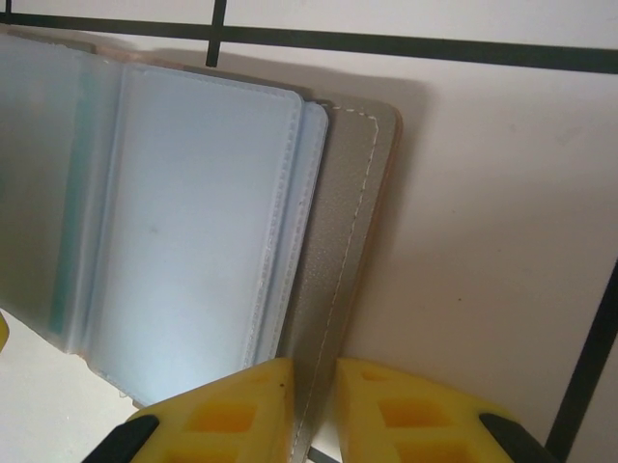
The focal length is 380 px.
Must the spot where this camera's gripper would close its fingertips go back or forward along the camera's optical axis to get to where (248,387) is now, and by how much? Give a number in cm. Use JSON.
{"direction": "back", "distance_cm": 1.9}

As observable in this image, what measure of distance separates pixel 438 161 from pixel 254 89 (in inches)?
1.68

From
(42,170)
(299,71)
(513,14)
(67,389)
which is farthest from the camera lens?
(67,389)

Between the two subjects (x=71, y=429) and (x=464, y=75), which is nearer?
(x=464, y=75)

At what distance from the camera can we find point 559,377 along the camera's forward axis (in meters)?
0.07

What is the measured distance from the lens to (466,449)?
0.06 metres

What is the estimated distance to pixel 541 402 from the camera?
73mm

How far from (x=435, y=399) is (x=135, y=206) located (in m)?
0.09

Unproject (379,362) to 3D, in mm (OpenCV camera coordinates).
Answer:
(16, 29, 87)

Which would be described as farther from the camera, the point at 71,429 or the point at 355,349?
the point at 71,429

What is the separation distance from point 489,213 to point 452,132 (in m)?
0.02

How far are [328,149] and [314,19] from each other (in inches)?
1.26

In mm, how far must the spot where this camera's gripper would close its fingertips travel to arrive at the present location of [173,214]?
55

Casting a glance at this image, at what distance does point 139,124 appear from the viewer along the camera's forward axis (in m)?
0.10

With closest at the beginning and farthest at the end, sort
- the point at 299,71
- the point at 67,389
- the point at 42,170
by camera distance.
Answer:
the point at 299,71 → the point at 42,170 → the point at 67,389

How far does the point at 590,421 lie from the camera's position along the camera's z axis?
70 mm

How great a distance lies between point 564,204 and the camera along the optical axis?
68 mm

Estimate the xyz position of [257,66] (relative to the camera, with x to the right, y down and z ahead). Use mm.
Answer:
(-13, -42, 94)

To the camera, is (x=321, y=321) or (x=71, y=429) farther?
(x=71, y=429)

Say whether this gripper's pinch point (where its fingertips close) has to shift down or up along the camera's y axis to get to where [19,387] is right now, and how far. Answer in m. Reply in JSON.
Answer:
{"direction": "down", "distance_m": 0.030}

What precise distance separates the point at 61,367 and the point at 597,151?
17.9 cm

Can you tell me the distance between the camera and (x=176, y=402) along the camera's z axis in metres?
0.07

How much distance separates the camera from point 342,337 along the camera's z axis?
0.09 m

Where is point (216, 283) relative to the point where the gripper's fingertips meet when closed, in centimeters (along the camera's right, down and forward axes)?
(-2.5, -2.3, 0.2)

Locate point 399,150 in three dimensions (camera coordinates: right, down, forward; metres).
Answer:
(0.019, -0.018, 0.081)

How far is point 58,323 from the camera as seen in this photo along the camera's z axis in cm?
12.5

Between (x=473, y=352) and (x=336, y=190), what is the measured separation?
0.04 metres
